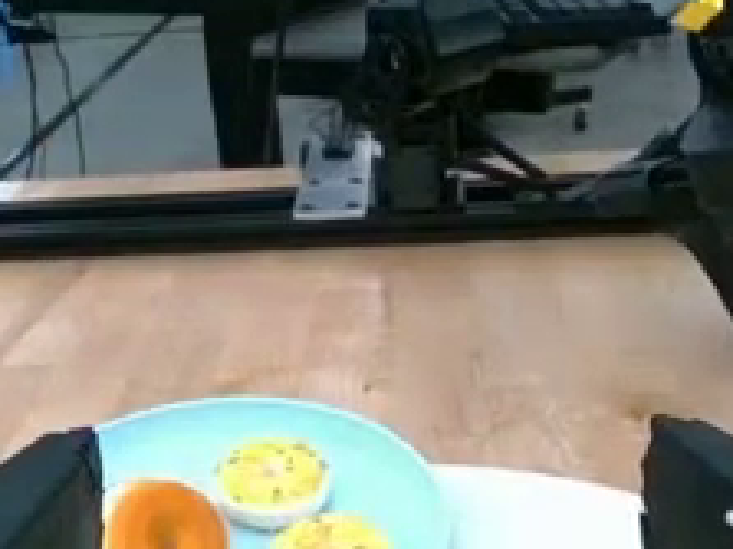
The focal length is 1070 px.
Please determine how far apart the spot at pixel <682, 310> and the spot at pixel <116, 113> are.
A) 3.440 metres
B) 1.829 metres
A
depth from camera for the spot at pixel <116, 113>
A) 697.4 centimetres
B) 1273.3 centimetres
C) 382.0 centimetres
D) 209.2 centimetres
C
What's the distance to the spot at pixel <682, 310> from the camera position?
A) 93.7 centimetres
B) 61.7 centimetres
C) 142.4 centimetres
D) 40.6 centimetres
B
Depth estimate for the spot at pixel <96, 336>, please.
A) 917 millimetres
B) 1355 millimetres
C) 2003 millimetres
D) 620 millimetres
D
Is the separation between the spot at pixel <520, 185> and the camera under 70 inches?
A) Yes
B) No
A
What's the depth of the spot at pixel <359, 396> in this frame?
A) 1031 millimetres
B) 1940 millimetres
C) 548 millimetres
C
